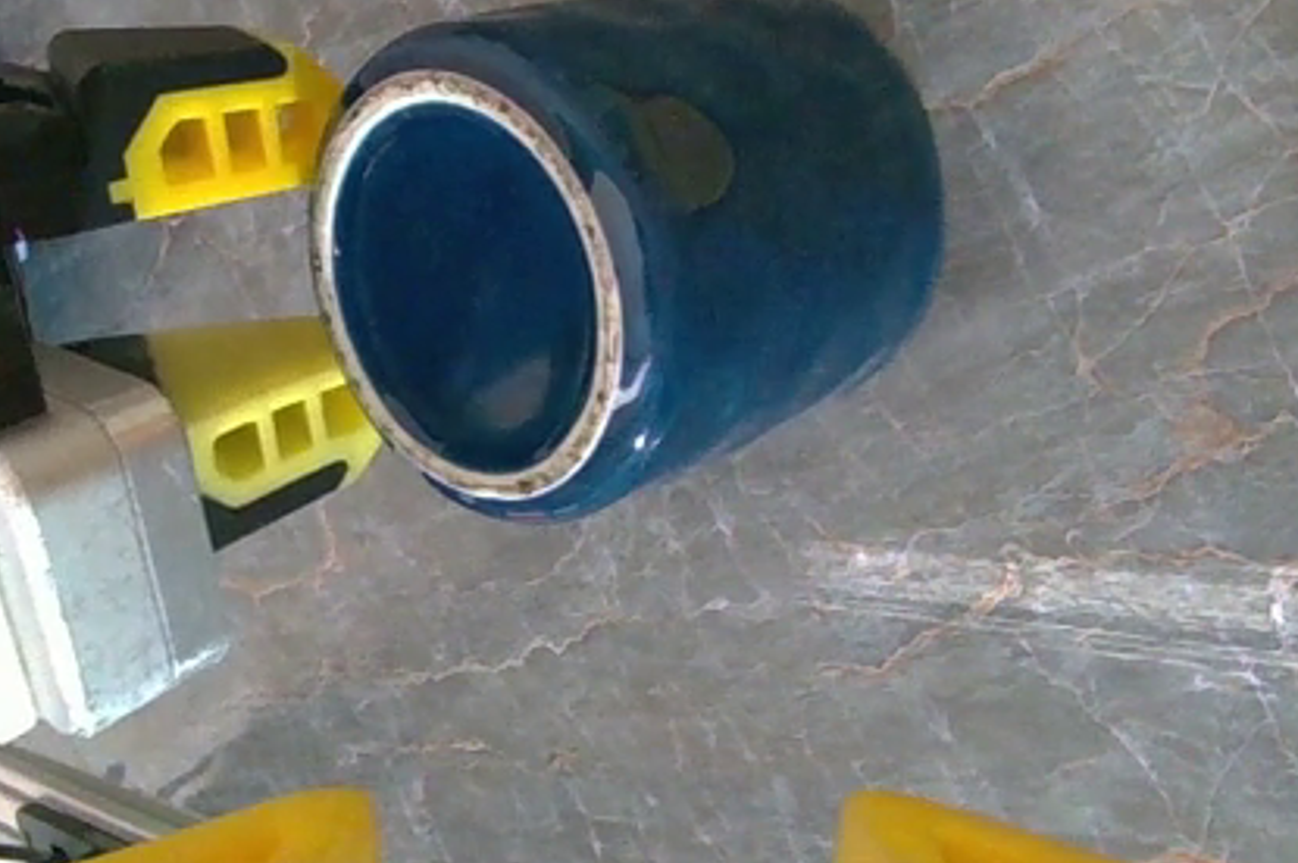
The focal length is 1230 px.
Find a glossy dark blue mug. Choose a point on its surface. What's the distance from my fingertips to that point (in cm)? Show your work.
Where the fingertips would meet: pixel (611, 846), depth ≈ 9.3 cm
Glossy dark blue mug: pixel (627, 226), depth ≈ 17.3 cm
Forward = object depth - fingertip depth = 17.3 - 9.3 = 8.0 cm
Right of the fingertips ≈ 0.2 cm
Down from the fingertips ≈ -5.8 cm
Total distance = √(forward² + right² + down²) = √(8.0² + 0.2² + (-5.8)²) = 9.9 cm
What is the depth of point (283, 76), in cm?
21.5
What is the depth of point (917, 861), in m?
0.077
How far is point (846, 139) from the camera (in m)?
0.209
